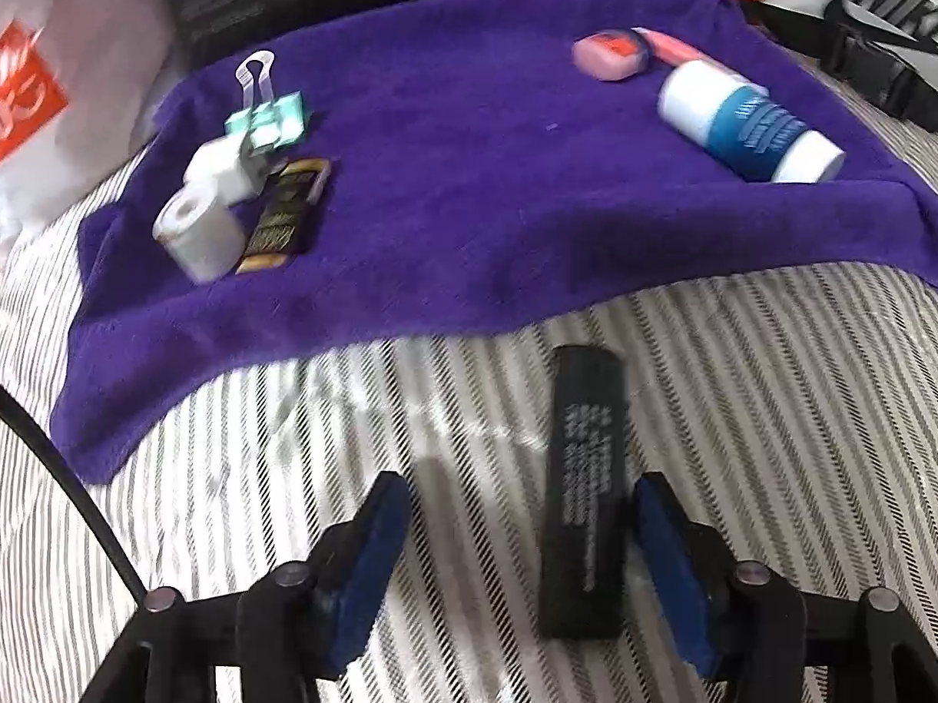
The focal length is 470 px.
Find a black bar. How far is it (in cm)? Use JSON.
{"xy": [587, 489], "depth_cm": 11.9}
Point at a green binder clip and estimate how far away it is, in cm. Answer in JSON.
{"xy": [272, 124], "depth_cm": 19.0}
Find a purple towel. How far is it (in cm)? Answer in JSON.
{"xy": [491, 197], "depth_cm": 17.1}
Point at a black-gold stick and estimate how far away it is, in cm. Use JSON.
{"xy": [287, 208], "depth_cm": 16.1}
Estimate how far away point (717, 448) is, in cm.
12.8
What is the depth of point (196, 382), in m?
0.138
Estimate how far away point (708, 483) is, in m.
0.123
